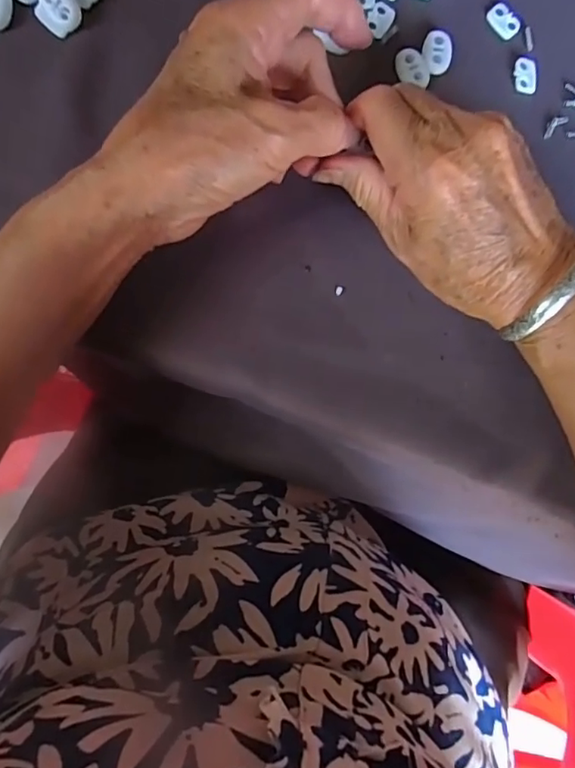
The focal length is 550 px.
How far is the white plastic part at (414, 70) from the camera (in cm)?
29.2
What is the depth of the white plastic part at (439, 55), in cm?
29.4
